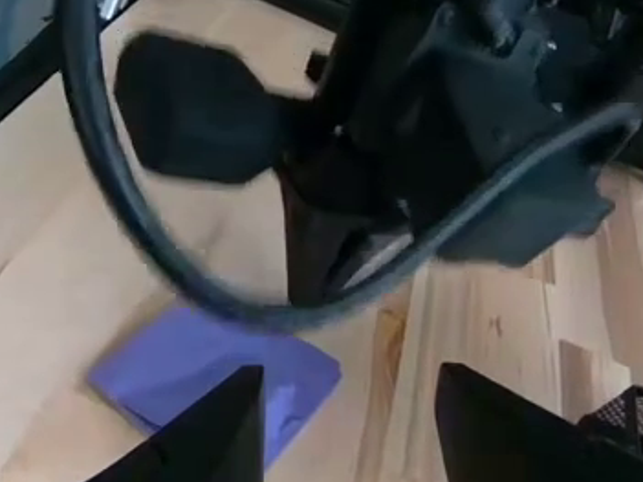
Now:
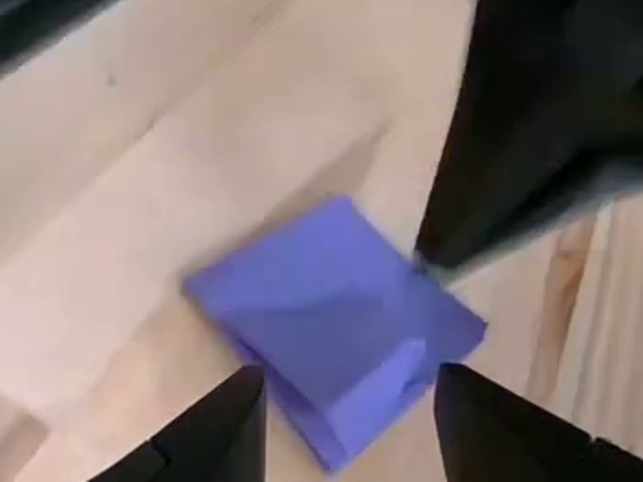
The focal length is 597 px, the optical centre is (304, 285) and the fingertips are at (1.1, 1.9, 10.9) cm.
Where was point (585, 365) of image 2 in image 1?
[414, 402]
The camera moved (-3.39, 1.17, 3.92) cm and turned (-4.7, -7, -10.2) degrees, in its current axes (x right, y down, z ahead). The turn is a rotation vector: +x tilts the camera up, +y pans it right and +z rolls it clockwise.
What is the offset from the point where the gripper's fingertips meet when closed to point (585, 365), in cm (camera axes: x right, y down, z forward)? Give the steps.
Match in image 1: (414, 402)
Lens distortion: small
With the camera's turn undone = (414, 402) rotated by (4.7, 7, 10.2) degrees = (470, 379)
Disparity in x = 470 - 585 = -115 px
Pixels from centre = 470 - 304 = 166 px
Depth = (focal length * move right - pixels from centre * move ahead) / disparity = (597 * (-3.39) - 166 * 3.92) / (-115) = (-2023.83 - 650.72) / (-115) = -2674.55 / (-115) = 23.3 cm
Right of the camera = (x - centre x) * depth / focal length = (585 - 304) * 23.3 / 597 = 11.0 cm
Down from the camera = (y - centre y) * depth / focal length = (365 - 285) * 23.3 / 597 = 3.1 cm
From the fingertips = (right, down, depth) - fingertips = (11.0, 3.1, 23.3) - (1.1, 1.9, 10.9) = (9.9, 1.2, 12.4) cm
Between the fingers? no
